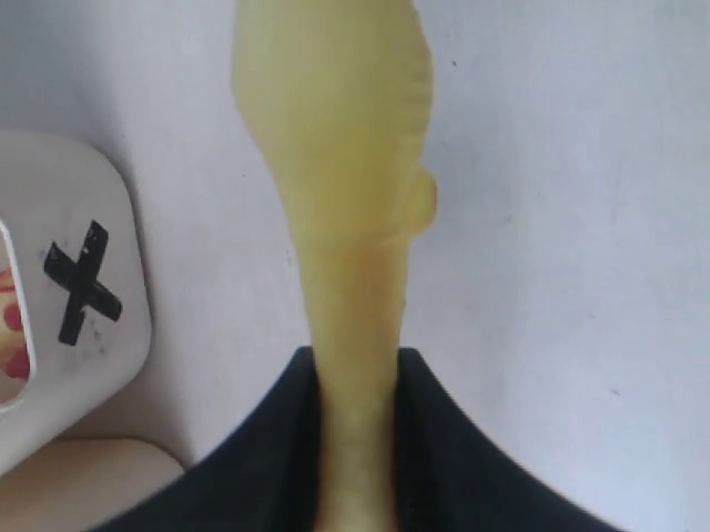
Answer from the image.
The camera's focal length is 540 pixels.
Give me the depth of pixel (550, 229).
roughly 10.1 in

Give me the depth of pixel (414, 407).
roughly 3.6 in

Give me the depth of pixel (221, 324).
roughly 12.4 in

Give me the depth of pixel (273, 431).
roughly 3.2 in

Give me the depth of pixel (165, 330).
roughly 12.8 in

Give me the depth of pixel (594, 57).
roughly 9.5 in

